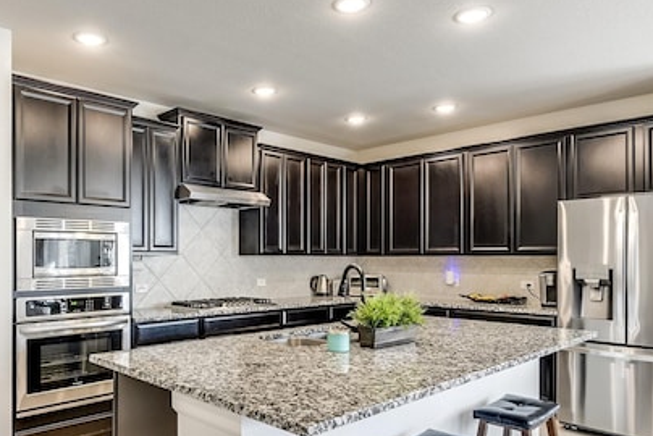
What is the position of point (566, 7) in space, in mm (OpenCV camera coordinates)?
(1221, -1085, 3054)

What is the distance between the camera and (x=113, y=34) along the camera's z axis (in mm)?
3095

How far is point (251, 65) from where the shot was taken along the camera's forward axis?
3700 mm

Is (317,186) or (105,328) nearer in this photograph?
(105,328)

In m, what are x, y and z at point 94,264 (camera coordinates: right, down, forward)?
(-1.58, 0.31, 3.43)

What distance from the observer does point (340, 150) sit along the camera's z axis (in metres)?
6.49

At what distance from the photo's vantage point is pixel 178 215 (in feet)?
14.6

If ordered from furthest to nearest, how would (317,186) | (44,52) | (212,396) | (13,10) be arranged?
(317,186), (44,52), (13,10), (212,396)

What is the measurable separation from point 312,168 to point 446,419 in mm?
3487

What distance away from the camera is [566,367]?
14.3 ft

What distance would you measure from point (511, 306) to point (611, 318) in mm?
905

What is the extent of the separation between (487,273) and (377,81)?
242 cm

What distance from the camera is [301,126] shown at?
17.9 ft

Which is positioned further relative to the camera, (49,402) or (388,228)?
(388,228)

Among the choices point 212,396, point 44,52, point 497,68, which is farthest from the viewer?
point 497,68

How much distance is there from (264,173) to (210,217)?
2.19ft

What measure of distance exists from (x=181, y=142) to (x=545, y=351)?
3.11 metres

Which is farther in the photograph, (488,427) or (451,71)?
(451,71)

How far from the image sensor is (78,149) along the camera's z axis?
3386 mm

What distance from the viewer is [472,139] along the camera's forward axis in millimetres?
5723

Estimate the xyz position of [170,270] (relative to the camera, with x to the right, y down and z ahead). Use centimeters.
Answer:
(-139, 46, 454)

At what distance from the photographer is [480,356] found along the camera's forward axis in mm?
2344

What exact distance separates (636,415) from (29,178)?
14.7 feet
